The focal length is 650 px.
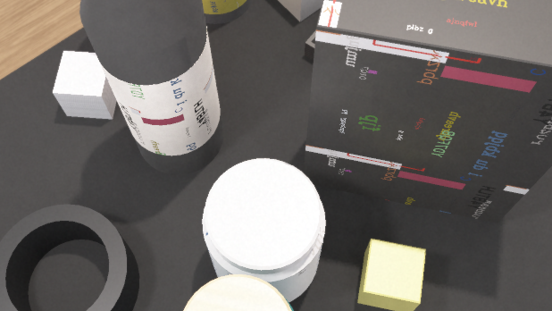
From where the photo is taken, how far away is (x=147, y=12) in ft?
1.20

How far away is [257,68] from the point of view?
1.958ft

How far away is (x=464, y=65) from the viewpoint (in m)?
0.35

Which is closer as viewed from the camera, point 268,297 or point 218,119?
point 268,297

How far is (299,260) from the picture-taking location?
1.382ft

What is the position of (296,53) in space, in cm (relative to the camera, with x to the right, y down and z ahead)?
(1.9, -9.5, 60.3)

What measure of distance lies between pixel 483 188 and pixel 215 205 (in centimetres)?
19.8

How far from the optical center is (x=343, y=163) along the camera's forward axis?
1.626 ft

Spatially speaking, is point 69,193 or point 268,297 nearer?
point 268,297

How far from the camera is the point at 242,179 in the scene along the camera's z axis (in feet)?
1.43

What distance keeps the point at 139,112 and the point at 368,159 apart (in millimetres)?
169

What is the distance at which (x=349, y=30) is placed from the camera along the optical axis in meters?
0.34

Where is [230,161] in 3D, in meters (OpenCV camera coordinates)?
(-0.040, 0.005, 0.558)

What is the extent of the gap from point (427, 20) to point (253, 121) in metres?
0.25

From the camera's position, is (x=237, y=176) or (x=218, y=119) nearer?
(x=237, y=176)

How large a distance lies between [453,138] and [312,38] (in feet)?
0.66

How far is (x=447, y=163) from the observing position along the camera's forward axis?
18.08 inches
